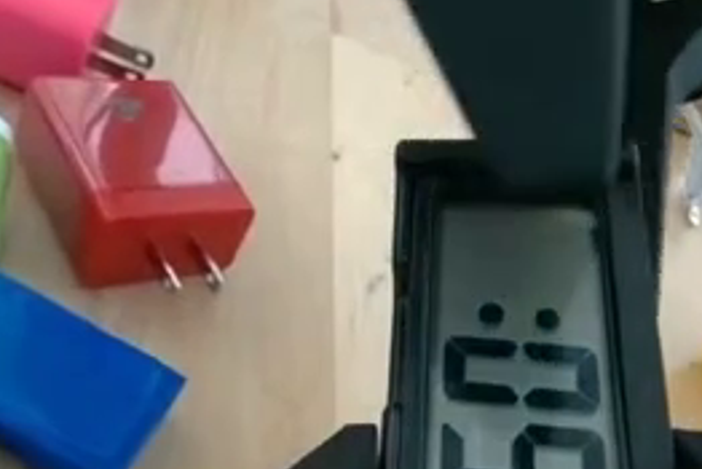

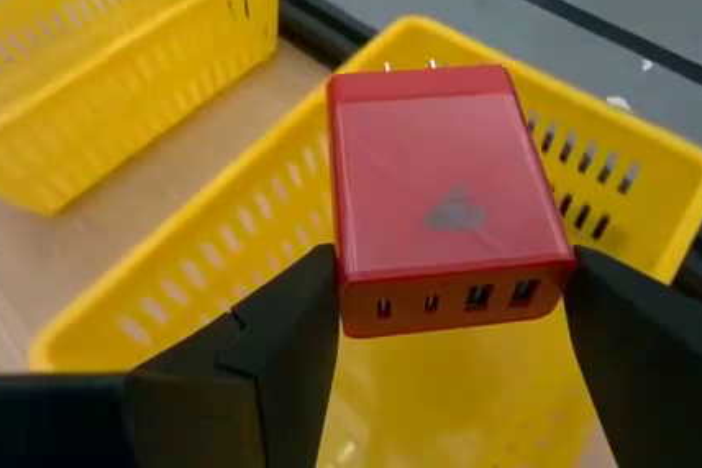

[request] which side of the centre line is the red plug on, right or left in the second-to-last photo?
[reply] Left.
